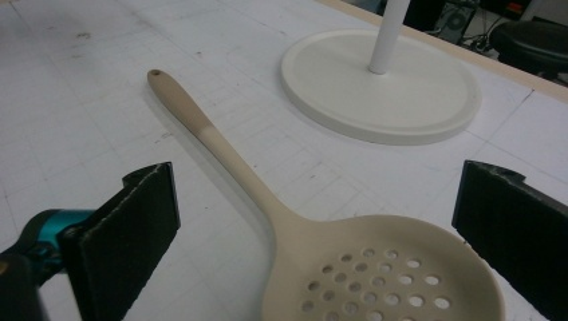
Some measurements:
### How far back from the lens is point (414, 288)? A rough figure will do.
5 in

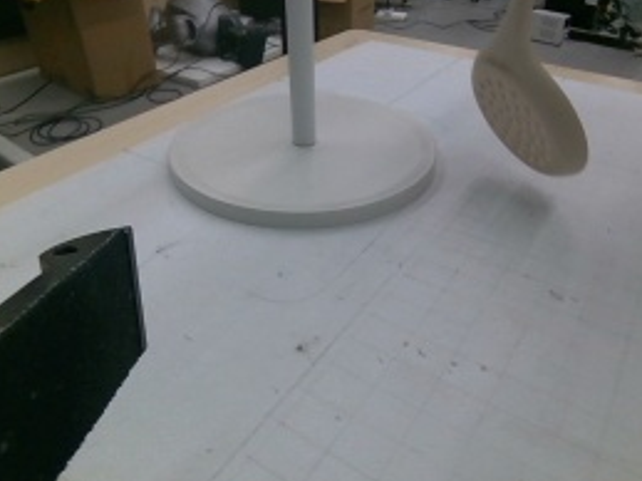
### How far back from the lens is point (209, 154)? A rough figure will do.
16 in

